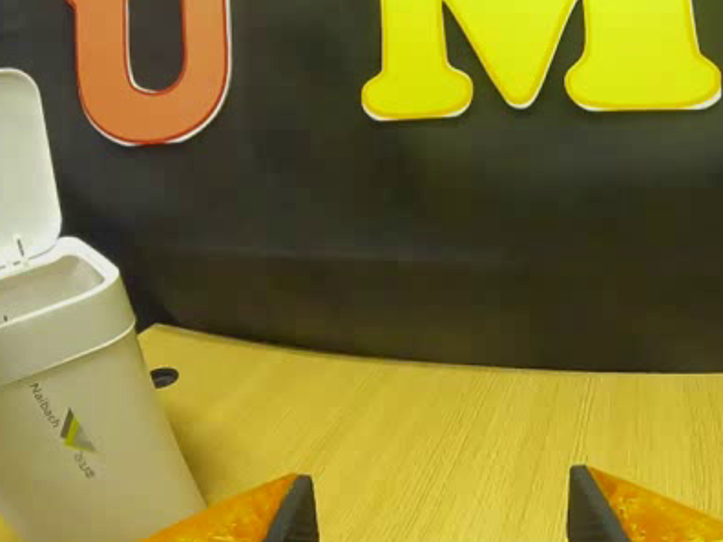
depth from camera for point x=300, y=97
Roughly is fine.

61 cm

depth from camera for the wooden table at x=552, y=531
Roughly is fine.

43 cm

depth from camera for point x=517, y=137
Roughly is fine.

54 cm

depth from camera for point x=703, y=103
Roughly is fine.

45 cm

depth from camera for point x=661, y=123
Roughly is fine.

47 cm

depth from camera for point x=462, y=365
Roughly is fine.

70 cm

